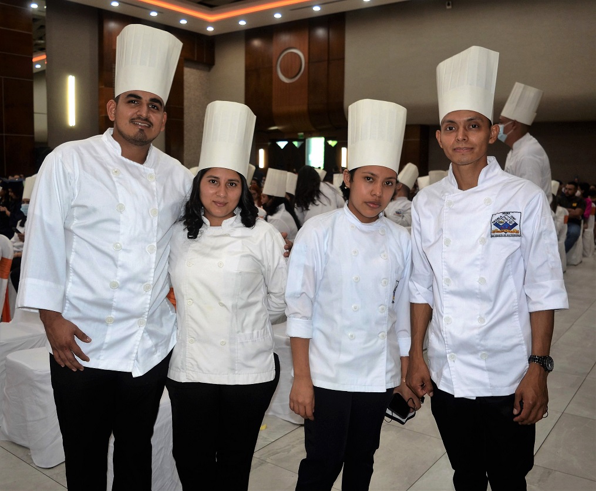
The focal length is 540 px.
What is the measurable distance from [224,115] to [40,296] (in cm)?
82

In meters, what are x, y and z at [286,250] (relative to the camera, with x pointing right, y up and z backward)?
(-0.04, -0.02, -1.92)

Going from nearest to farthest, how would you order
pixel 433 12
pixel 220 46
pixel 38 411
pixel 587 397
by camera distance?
pixel 38 411 → pixel 587 397 → pixel 433 12 → pixel 220 46

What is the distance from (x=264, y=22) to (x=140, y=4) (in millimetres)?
2676

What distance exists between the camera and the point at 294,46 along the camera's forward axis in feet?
39.1

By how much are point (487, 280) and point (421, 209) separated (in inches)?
11.4

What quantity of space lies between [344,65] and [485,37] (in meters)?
2.91

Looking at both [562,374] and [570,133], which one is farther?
[570,133]

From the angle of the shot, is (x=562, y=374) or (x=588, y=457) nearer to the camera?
(x=588, y=457)

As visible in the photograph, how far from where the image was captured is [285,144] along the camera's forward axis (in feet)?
43.9

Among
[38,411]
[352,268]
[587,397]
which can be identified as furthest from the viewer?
[587,397]

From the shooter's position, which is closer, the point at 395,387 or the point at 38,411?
the point at 395,387

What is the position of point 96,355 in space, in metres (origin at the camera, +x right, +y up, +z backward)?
(-0.57, -0.31, -1.54)

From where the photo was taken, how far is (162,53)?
1.72 meters

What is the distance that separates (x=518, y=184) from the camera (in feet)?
4.79

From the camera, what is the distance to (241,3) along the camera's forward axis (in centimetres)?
1095

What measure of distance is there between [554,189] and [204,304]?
7.23 metres

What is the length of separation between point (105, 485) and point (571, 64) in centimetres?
960

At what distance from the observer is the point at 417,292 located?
161 cm

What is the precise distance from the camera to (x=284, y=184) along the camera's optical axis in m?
5.37

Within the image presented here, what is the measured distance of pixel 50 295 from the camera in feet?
4.76

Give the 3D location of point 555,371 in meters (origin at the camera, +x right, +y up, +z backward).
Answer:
(1.70, -0.83, -3.59)

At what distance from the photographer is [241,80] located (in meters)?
12.8
